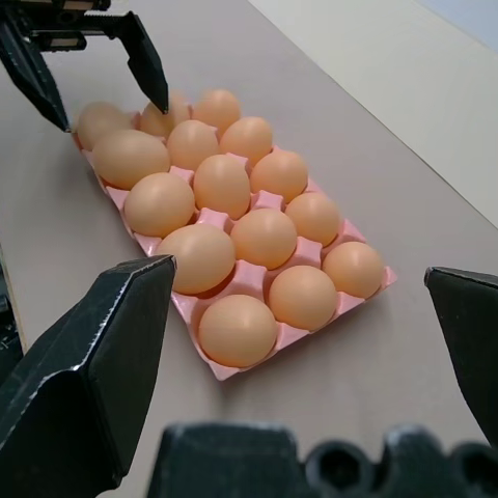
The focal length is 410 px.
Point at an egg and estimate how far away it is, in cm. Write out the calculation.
Location: (238, 331)
Edges: (201, 321), (275, 340)
Apparent span = √((275 - 201)² + (340 - 321)²) = 76 px
True span ≈ 4.1 cm
Depth = focal length × true span / apparent span = 410 × 4.1 / 76 = 22.1 cm
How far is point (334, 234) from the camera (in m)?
0.287
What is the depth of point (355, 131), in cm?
43.4
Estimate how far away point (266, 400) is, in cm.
22.4
